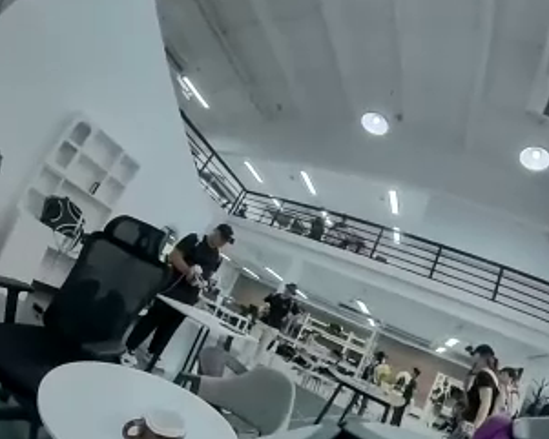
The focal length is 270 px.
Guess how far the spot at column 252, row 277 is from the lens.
249.6in.
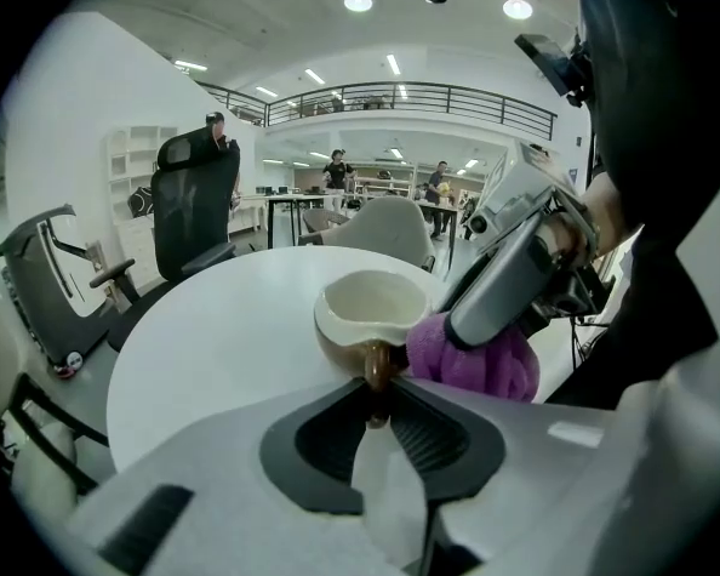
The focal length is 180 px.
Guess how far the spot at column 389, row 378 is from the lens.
3.9in.
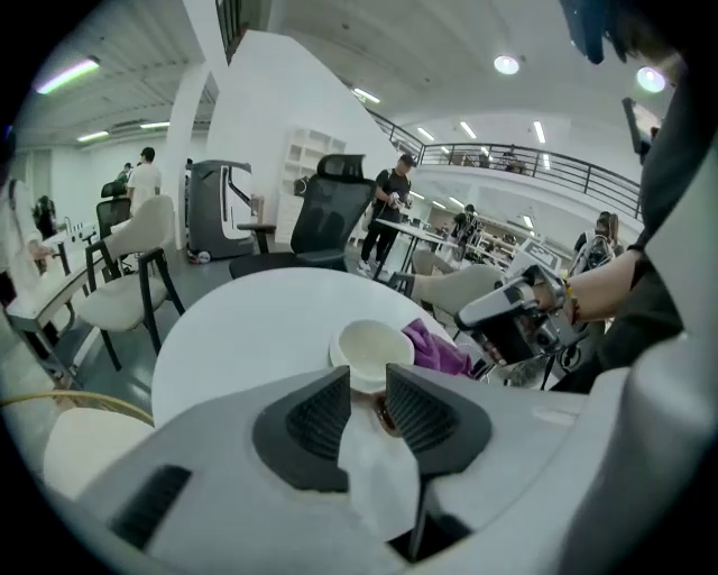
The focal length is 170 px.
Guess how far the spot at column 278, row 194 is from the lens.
99.1in.
